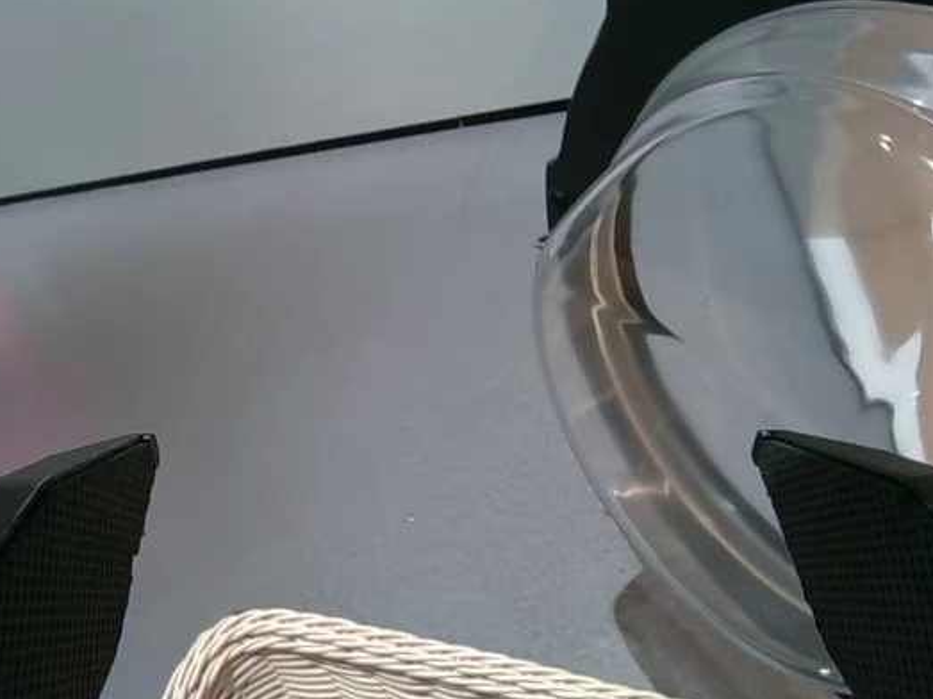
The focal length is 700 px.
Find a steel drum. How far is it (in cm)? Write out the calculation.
Position in the image: (762, 270)
Edges: (752, 20), (752, 649)
Size in the image = 649 - 20 = 629 px
True size ≈ 25.9 cm
Depth = focal length * true size / size in the image = 700 * 25.9 / 629 = 28.8 cm
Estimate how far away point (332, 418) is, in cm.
101.1
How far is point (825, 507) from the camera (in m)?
0.090
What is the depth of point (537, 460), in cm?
84.7
